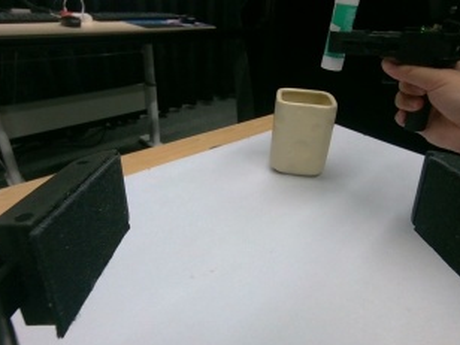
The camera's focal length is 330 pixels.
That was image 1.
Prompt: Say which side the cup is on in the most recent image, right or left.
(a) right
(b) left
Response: (a) right

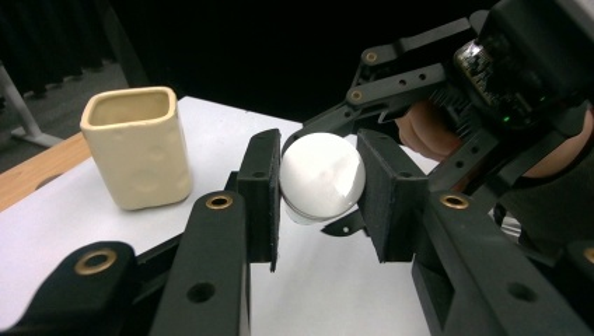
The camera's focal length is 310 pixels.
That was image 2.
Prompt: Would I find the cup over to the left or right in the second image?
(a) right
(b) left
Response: (b) left

